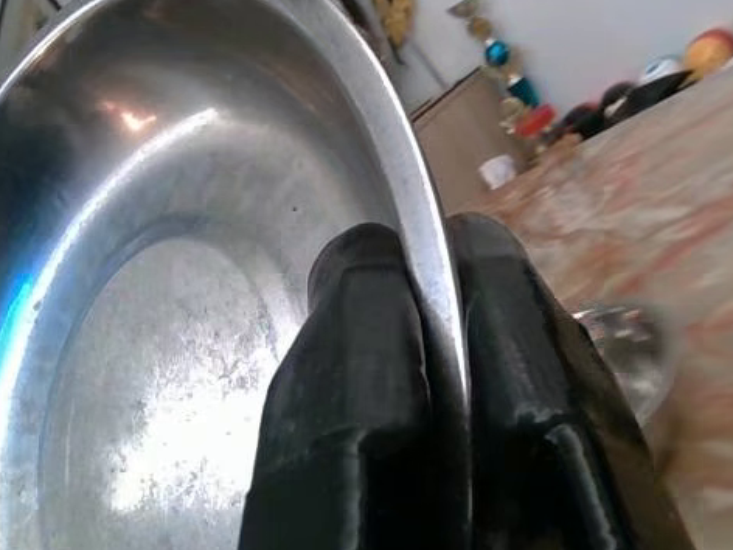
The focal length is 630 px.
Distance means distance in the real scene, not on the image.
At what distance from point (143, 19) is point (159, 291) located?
2.45 inches

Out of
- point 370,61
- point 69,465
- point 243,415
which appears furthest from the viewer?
point 69,465

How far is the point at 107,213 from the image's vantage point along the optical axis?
17.3 centimetres

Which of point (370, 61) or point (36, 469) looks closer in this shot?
point (370, 61)

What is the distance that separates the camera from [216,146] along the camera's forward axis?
14.6 centimetres

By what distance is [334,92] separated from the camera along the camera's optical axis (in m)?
0.105

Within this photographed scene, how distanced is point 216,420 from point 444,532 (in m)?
0.074

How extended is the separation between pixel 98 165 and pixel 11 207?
0.104 feet

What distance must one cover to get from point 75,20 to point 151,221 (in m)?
0.051

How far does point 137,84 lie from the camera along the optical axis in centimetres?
15.5

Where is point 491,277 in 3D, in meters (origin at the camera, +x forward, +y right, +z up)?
(0.071, 0.014, 0.000)

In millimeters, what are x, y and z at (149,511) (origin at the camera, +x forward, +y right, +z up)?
(138, -46, -50)

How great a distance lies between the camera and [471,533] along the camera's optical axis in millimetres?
68

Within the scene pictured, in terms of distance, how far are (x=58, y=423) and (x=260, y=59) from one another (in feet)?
0.365

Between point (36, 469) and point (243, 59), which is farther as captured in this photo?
point (36, 469)

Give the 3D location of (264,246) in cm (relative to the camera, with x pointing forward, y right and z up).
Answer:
(13.4, -2.1, 0.6)

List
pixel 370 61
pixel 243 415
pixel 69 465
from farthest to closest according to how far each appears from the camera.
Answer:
1. pixel 69 465
2. pixel 243 415
3. pixel 370 61

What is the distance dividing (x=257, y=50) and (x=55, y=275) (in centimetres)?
10.0

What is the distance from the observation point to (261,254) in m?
0.134

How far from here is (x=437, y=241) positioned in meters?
0.073

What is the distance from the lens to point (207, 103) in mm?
145

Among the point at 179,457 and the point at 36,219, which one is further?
the point at 36,219

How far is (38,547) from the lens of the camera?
0.529ft
